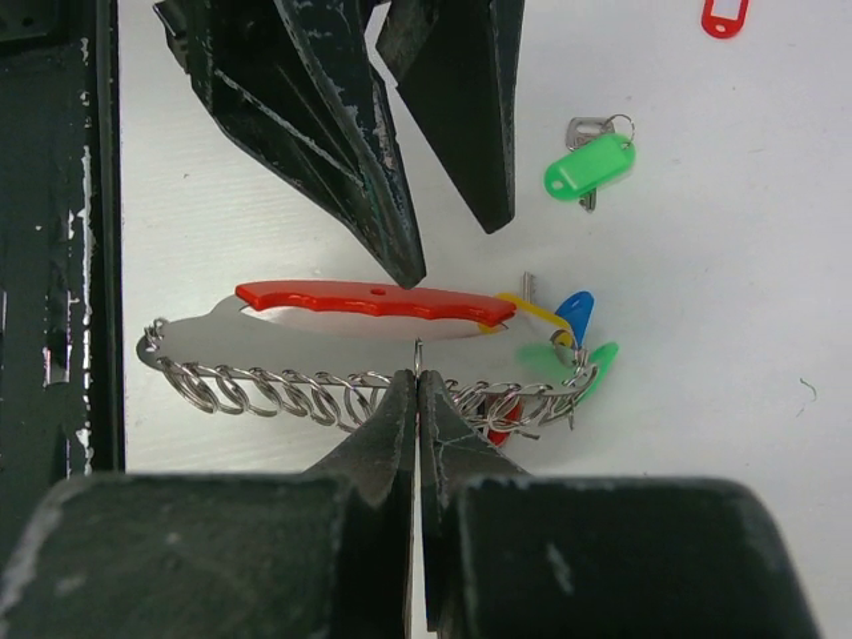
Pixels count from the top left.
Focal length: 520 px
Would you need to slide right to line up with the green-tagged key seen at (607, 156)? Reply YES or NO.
YES
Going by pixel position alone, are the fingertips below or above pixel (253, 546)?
In the picture, the fingertips are above pixel (253, 546).
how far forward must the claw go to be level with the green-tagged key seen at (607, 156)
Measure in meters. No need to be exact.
Along the gripper's pointing direction, the green-tagged key seen at (607, 156) lies ahead of the fingertips by 0.14 meters.
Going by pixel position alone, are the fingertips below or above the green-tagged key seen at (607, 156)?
The fingertips appear below the green-tagged key seen at (607, 156) in the picture.
